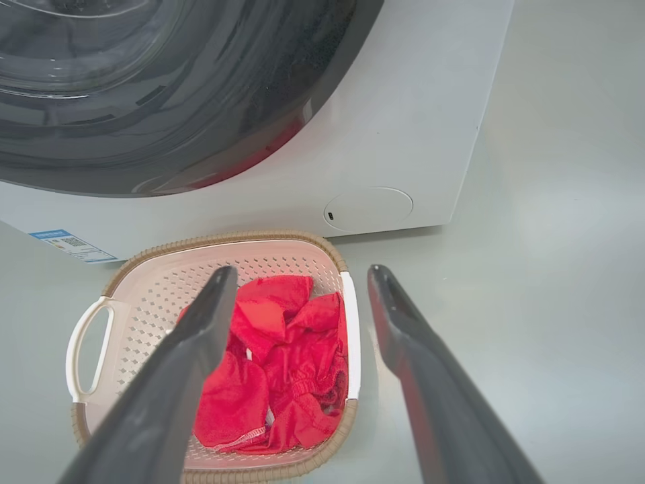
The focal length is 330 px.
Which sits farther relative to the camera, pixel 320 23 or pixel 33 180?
pixel 33 180

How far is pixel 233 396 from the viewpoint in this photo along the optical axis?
0.35 m

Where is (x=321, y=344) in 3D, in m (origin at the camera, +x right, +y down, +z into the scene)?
(-0.001, 0.118, 0.378)

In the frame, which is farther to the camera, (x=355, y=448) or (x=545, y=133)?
(x=545, y=133)

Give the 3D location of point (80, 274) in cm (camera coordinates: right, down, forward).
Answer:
(-47.8, 6.3, 63.5)

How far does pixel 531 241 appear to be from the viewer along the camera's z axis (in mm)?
437

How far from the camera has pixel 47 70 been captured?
0.864 feet

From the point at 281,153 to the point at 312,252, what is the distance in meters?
0.11

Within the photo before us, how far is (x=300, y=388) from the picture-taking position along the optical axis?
13.88 inches

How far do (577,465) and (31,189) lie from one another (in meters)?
0.66

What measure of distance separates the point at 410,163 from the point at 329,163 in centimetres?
8.2

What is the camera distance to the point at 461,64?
0.862 ft

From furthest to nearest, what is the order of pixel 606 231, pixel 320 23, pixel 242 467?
1. pixel 606 231
2. pixel 242 467
3. pixel 320 23

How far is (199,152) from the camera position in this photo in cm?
28.9

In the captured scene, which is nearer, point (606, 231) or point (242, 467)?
point (242, 467)

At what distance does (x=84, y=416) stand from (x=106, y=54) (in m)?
0.33

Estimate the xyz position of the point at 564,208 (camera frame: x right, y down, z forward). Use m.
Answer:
(0.319, -0.045, 0.447)

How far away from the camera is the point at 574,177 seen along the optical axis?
46.5 centimetres

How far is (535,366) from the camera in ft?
1.20

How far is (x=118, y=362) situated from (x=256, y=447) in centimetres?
19.1

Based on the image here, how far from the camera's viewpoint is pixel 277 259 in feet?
1.33

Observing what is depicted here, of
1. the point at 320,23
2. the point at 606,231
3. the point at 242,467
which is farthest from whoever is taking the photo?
the point at 606,231

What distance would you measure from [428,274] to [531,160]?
9.12 inches
